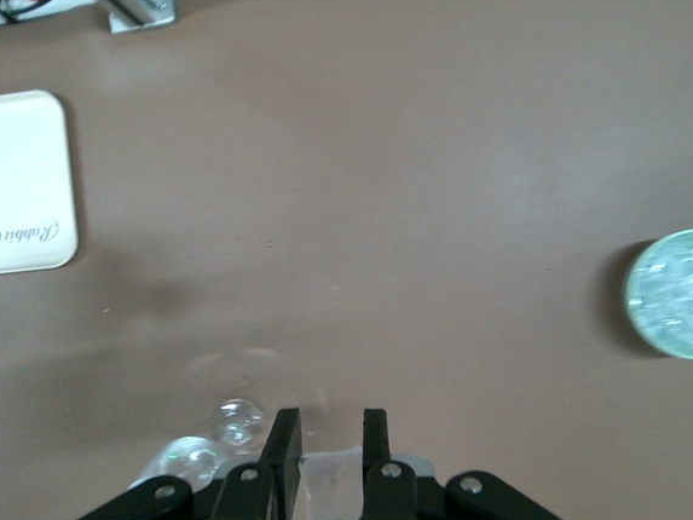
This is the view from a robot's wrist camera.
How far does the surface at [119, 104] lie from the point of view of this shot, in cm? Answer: It's about 58.9 centimeters away.
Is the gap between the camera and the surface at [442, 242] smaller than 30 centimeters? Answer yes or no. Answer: No
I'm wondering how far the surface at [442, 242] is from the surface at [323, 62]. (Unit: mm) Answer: That's roughly 256 millimeters.
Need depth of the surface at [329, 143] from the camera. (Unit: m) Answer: Maybe 0.559 meters.
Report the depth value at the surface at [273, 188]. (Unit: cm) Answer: Close to 56.7 centimeters.
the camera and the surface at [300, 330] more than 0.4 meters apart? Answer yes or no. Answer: Yes
